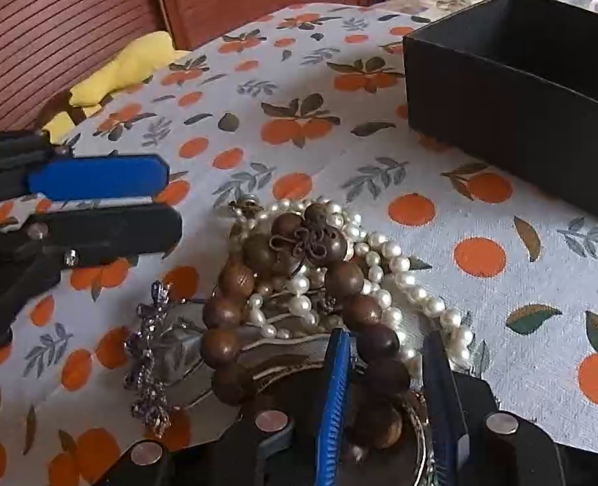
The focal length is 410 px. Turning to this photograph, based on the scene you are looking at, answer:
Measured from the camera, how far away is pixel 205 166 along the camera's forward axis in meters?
0.238

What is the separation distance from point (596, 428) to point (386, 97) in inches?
8.55

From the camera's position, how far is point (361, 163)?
0.681ft

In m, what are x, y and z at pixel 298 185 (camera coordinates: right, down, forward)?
(-0.001, -0.029, 0.207)

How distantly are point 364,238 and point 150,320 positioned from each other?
0.093 m

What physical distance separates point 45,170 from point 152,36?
59.6 centimetres

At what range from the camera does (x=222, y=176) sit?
0.227 metres

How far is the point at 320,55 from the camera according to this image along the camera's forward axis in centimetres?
31.0

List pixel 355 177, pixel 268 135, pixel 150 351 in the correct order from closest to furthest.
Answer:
pixel 150 351
pixel 355 177
pixel 268 135

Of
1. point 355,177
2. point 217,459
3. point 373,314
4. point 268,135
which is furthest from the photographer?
point 268,135

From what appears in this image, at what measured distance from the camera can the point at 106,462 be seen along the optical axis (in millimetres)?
133

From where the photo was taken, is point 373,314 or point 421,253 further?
point 421,253

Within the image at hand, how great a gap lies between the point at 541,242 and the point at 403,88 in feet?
0.480

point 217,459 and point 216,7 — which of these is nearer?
point 217,459

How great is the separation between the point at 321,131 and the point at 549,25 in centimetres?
16.9

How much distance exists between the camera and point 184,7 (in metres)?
0.814

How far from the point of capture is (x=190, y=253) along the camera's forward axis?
194 mm

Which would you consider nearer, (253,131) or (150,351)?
(150,351)

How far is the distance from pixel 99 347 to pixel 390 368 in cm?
13.3

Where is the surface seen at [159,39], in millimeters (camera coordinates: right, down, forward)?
(-256, -341, 619)

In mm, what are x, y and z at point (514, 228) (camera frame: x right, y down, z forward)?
(92, -6, 159)

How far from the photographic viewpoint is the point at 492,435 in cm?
6.7

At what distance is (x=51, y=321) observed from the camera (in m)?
0.188
